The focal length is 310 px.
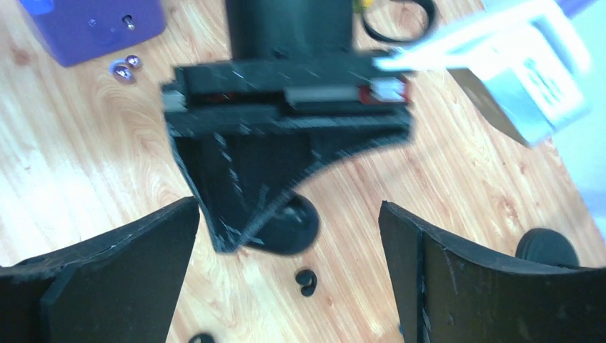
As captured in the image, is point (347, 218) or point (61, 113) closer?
point (61, 113)

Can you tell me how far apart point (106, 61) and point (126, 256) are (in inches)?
10.90

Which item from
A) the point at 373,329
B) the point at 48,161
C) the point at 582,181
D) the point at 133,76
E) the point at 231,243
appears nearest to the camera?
the point at 231,243

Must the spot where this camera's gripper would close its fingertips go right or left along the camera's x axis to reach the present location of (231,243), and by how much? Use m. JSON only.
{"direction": "left", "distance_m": 0.031}

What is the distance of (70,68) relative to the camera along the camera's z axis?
28.2 cm

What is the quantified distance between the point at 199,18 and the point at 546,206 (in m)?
0.54

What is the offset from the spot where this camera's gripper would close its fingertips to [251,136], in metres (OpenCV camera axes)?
(-0.015, -0.032, -0.016)

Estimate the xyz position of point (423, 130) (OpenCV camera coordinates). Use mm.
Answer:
(162, -52, 402)

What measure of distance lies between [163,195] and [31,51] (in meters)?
0.17

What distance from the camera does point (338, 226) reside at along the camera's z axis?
0.34 m

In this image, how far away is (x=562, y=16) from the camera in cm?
10.0

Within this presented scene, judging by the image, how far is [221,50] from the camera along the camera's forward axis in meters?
0.33

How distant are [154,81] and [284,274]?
0.771 feet

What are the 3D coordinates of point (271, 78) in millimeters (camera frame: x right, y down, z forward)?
(-10, -32, 107)

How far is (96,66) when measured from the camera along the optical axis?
0.29m

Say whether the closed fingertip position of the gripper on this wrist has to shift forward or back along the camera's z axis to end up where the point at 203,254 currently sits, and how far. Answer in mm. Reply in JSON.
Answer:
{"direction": "forward", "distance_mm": 145}

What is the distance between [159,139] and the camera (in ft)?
0.97

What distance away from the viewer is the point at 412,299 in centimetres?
10.5

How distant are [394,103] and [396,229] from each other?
49 mm

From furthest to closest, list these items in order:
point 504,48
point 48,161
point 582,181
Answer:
point 582,181
point 48,161
point 504,48

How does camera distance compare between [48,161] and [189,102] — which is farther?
[48,161]

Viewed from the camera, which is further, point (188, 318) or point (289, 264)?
point (289, 264)

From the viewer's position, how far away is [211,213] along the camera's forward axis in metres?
0.16

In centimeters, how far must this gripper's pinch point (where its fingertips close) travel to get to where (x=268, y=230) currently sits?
2.2

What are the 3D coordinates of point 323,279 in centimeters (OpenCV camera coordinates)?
(2.5, 11.8, 32.8)

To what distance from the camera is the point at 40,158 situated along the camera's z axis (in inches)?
10.37
